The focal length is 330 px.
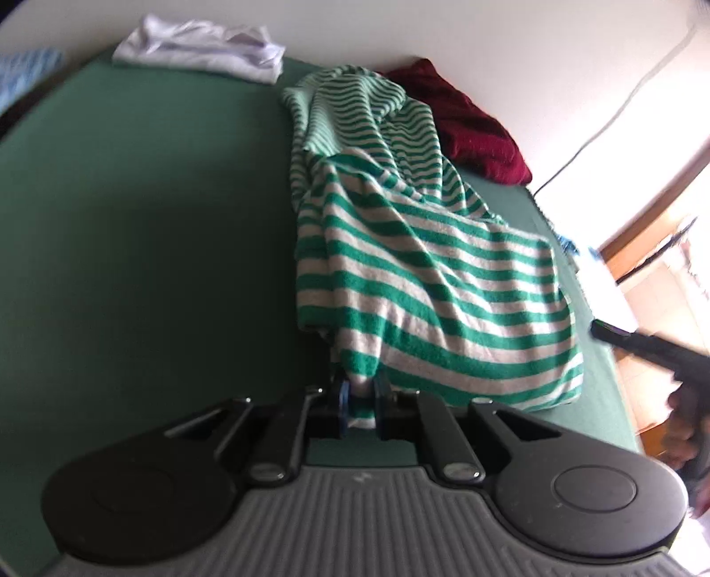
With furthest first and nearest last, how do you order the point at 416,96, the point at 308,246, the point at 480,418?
the point at 416,96 > the point at 308,246 > the point at 480,418

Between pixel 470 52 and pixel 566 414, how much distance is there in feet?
2.089

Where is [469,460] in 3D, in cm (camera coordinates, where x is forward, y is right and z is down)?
(6.3, 2.3, 3.5)

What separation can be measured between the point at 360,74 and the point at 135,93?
324 mm

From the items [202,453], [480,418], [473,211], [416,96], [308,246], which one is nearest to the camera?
[202,453]

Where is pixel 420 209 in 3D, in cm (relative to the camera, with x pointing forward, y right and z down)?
(20.4, 3.5, -5.9)

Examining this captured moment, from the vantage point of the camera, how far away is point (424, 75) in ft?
1.636

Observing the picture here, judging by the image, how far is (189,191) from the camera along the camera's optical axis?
7.65 inches

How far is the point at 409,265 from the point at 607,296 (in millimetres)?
1028

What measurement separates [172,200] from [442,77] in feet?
1.923

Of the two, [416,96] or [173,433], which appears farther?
[416,96]

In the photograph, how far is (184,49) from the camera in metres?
0.272

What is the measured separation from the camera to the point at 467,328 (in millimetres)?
172

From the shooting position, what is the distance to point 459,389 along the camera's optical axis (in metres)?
0.162

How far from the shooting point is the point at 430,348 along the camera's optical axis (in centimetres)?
16.1

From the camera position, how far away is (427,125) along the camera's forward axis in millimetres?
382

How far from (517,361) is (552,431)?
0.118 m

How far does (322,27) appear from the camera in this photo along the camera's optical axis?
1.360 ft

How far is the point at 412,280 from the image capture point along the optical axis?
0.565 feet

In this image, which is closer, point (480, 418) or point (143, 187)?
point (480, 418)

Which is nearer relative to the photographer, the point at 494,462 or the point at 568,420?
the point at 494,462

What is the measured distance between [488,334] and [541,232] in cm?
38.7

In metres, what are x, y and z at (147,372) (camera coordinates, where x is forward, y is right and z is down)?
(0.127, -0.102, 0.033)
